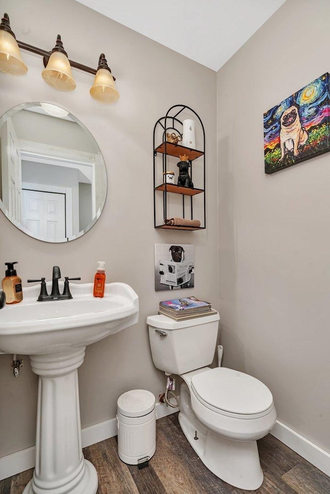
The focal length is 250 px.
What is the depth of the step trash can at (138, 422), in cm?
131.8
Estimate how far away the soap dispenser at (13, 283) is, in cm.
114.2
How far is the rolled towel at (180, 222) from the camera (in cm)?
157.7
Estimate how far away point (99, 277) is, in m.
1.36
